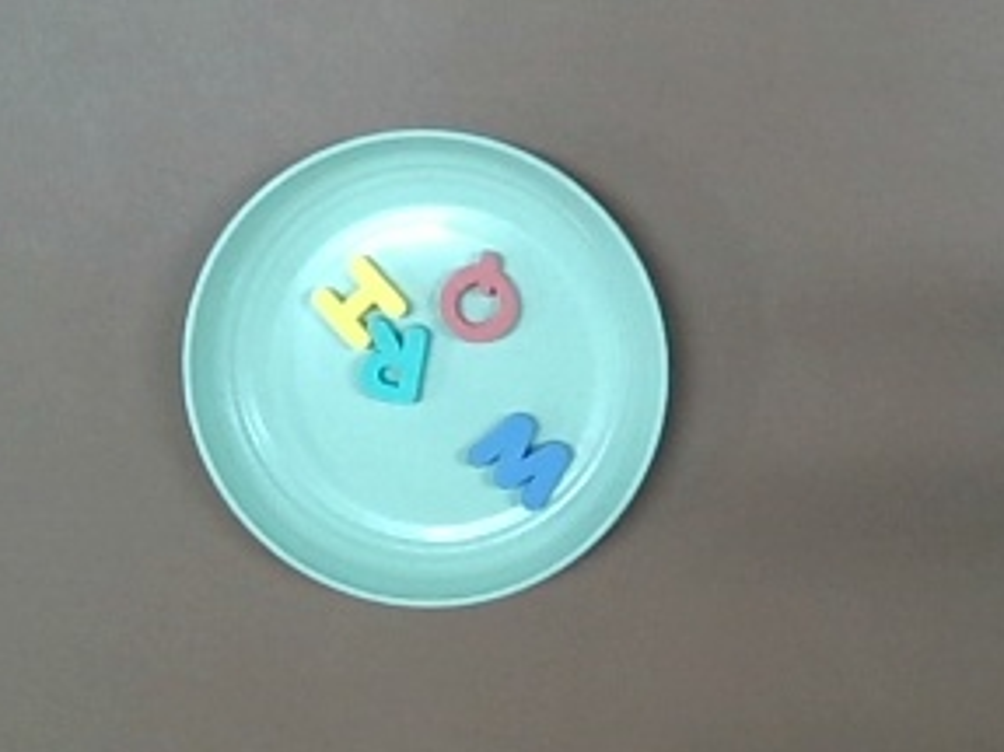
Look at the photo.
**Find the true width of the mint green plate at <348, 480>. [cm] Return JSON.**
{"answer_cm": 20.1}

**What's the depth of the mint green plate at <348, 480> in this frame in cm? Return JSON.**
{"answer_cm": 58.5}

